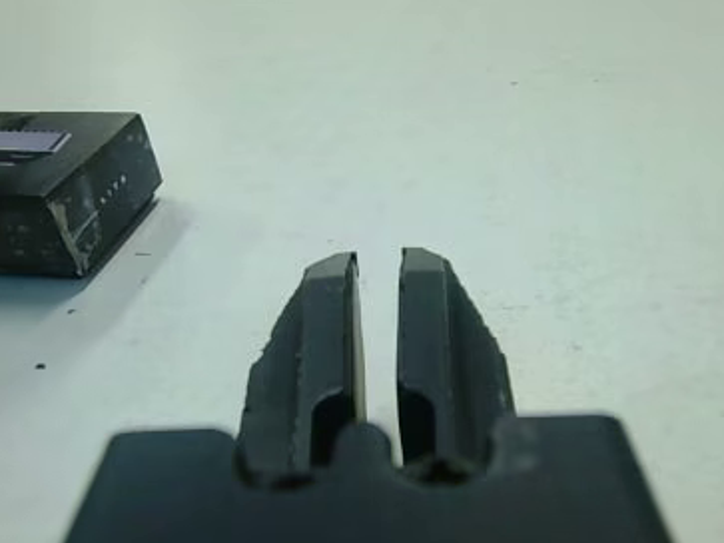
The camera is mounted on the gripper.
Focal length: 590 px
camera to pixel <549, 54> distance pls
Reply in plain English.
Pixel <549, 54> sits about 308 millimetres away.

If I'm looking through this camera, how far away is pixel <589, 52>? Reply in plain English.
Estimated at 307 millimetres.

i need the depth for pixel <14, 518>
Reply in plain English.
Estimated at 113 millimetres.

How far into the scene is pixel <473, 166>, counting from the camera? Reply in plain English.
I'd say 216 millimetres.

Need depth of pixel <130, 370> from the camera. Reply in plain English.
Around 144 millimetres.

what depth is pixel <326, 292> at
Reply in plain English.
About 96 millimetres from the camera.

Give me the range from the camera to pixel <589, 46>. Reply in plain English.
Depth: 313 millimetres.

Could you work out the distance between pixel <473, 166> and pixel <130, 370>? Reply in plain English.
roughly 136 millimetres

